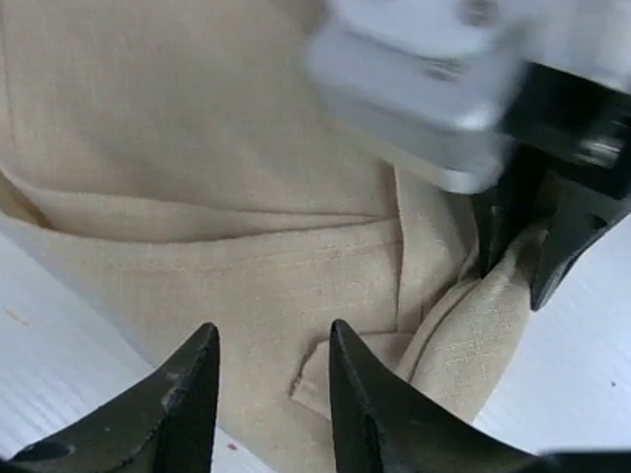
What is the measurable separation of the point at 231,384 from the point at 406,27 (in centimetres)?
16.7

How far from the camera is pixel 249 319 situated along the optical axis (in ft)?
0.796

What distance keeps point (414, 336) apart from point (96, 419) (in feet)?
0.580

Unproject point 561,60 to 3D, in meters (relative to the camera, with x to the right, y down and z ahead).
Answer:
(0.040, -0.029, 0.103)

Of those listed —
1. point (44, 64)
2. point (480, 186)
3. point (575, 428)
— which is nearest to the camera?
point (480, 186)

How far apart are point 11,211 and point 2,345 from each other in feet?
0.163

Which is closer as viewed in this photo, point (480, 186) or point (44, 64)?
point (480, 186)

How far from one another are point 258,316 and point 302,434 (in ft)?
0.168

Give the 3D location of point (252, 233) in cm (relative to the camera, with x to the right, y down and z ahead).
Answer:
(-2.6, -0.1, 24.7)

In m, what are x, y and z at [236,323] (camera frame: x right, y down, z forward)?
(-0.032, 0.035, 0.241)

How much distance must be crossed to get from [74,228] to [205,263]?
5.1 cm

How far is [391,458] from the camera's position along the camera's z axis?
0.073 metres

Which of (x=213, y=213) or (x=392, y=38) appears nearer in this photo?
(x=392, y=38)

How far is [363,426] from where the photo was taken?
0.289 ft

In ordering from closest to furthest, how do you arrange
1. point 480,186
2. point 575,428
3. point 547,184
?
1. point 480,186
2. point 547,184
3. point 575,428

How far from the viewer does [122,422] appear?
0.085m

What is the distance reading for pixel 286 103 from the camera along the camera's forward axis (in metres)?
0.256

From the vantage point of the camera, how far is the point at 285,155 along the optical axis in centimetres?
25.4

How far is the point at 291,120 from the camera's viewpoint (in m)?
0.256

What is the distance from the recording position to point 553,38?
10.3cm

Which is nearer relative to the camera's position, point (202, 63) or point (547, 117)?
point (547, 117)

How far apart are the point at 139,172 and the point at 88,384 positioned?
0.274 feet

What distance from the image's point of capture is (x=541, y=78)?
0.340ft
